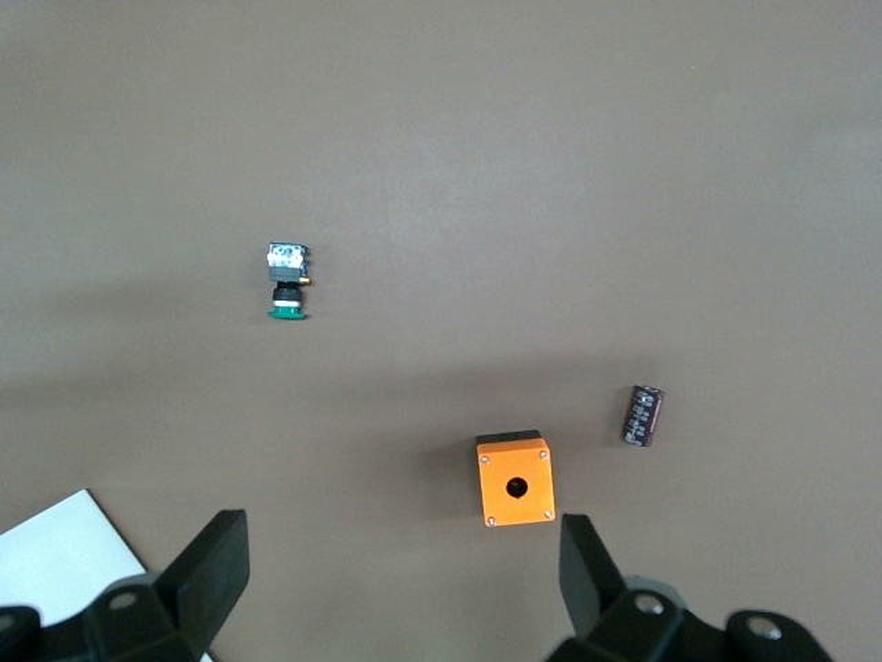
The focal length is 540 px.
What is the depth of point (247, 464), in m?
0.608
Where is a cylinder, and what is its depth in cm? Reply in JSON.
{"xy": [642, 414], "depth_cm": 57.3}
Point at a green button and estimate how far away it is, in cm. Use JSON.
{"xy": [288, 284], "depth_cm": 56.2}
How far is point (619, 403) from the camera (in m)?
0.594
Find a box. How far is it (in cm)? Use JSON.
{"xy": [514, 480], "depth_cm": 55.2}
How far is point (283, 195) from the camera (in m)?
0.572
